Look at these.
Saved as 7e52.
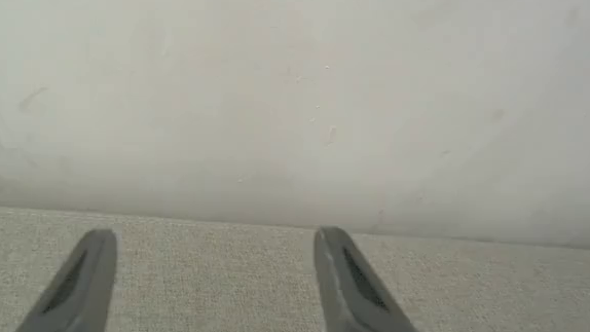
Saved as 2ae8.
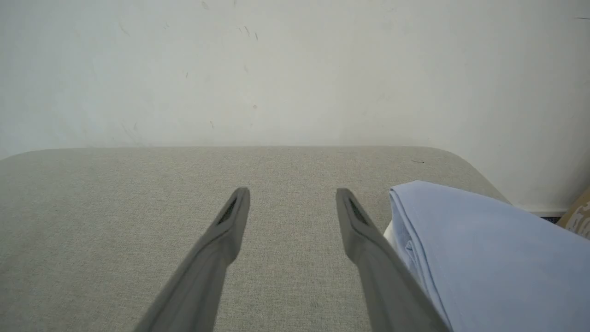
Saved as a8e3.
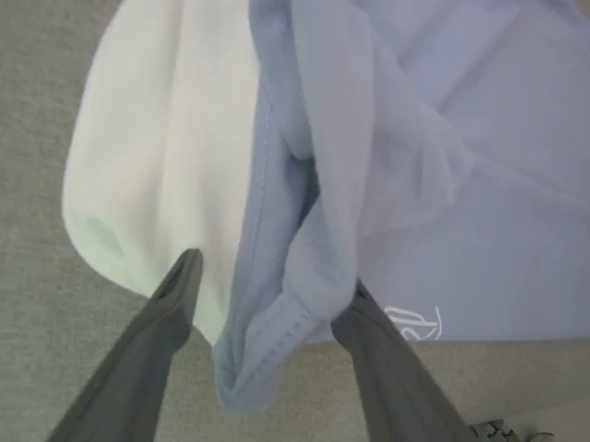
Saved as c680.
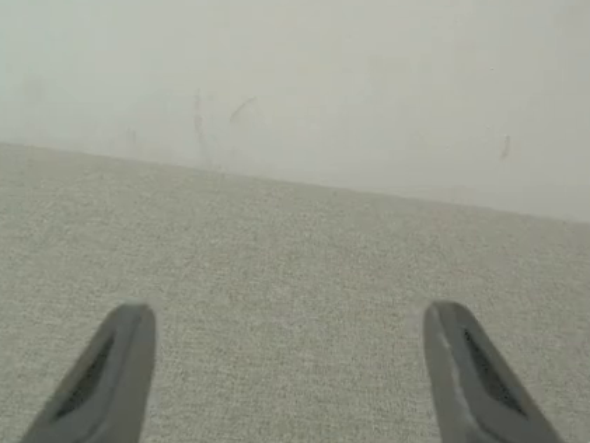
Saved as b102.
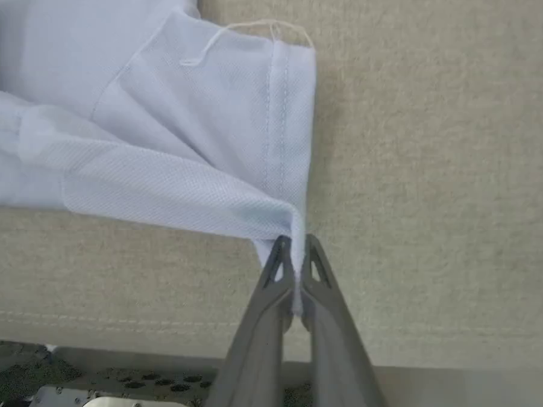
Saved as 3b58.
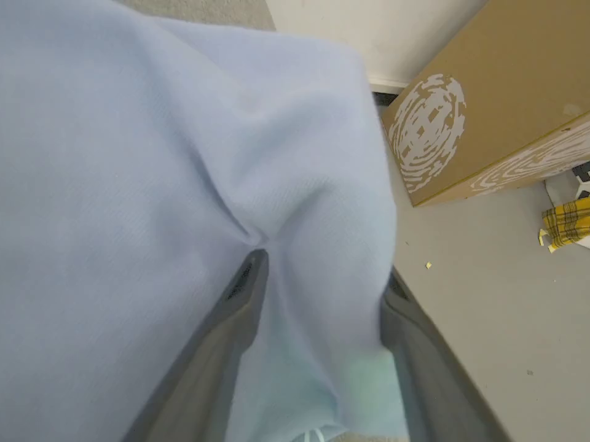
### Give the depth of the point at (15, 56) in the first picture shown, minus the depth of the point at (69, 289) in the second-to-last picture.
161 mm

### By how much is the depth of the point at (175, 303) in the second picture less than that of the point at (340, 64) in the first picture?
306 mm

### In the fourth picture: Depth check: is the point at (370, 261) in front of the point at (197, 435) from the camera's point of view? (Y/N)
N

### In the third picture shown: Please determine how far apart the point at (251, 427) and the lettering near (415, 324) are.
approx. 100 mm

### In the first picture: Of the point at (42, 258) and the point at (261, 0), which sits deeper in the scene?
the point at (261, 0)

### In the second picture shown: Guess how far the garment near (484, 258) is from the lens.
approx. 189 mm

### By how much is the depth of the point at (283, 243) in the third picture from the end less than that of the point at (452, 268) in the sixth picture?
260 mm

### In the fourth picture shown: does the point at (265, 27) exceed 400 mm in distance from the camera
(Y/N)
Y

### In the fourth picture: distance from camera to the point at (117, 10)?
approx. 568 mm

